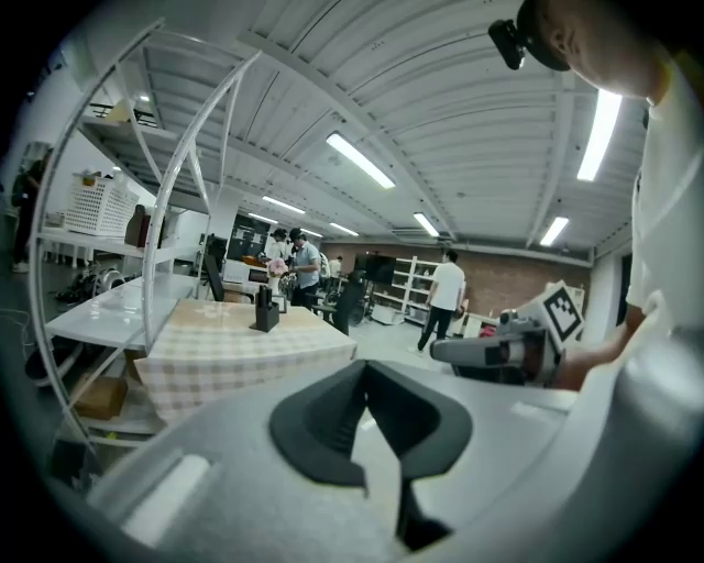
**Question:** Could you check if the spot at column 268, row 242 is closer to the camera than 11 m? Write 1 for yes and 0 for no.
**Answer:** 1

**Question:** What is the Euclidean distance between the spot at column 344, row 238 and the spot at column 268, row 242 in m?
**Answer:** ~2.6 m.

**Question:** Tell me which of the spot at column 218, row 359 and the spot at column 371, row 313 is more distant from the lens.
**Answer:** The spot at column 371, row 313.

